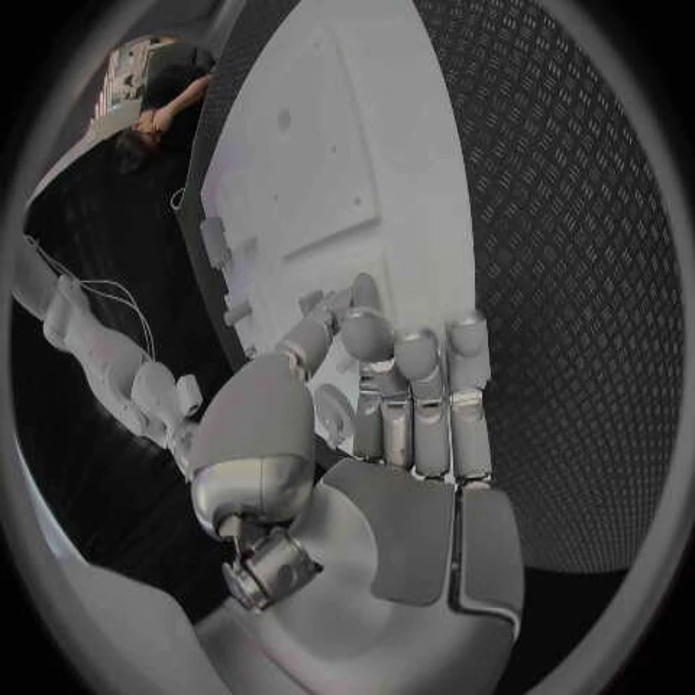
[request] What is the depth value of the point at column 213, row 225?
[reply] 0.224 m
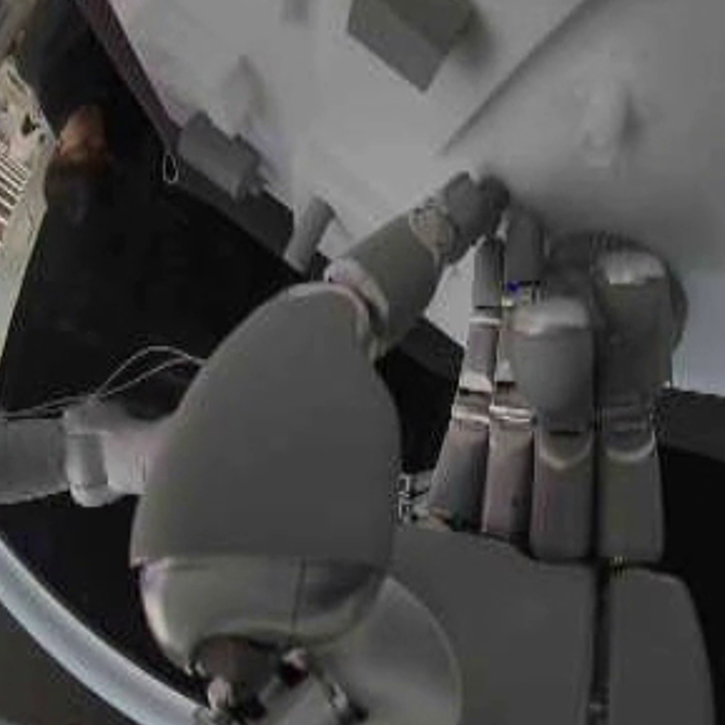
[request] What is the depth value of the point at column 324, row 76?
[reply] 0.113 m
